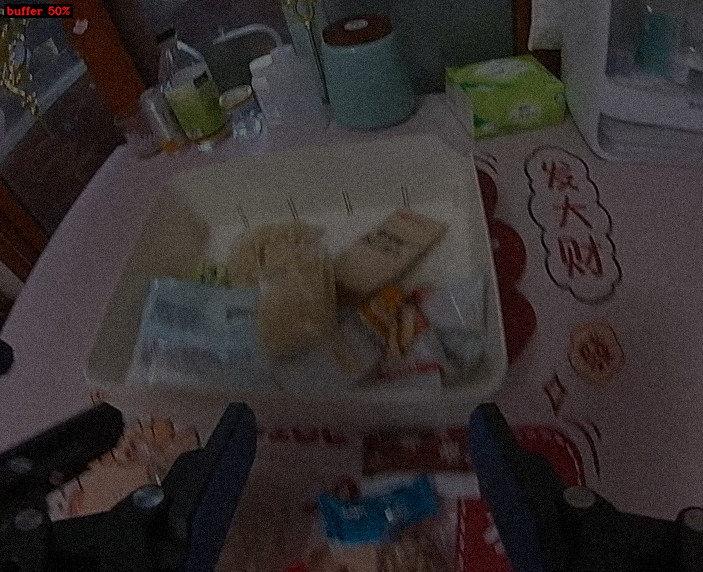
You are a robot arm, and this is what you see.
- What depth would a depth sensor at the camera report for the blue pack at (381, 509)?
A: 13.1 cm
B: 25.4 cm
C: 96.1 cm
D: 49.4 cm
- B
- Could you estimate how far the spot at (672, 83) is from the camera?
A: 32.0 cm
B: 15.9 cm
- A
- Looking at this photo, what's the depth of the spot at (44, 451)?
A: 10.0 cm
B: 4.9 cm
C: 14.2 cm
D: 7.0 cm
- A
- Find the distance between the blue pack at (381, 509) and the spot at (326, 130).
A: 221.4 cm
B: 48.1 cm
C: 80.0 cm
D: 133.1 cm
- B
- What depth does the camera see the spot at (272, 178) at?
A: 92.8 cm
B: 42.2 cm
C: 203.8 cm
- B
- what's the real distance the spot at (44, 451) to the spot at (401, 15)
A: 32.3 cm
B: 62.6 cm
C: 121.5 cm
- B
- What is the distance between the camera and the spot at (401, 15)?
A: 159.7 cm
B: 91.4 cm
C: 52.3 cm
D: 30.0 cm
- C
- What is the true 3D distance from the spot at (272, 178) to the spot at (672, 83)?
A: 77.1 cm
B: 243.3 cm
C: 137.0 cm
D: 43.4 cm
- D
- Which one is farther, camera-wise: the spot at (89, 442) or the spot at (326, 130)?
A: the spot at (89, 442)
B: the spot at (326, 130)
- B
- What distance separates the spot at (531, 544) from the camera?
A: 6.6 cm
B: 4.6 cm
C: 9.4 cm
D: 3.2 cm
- A
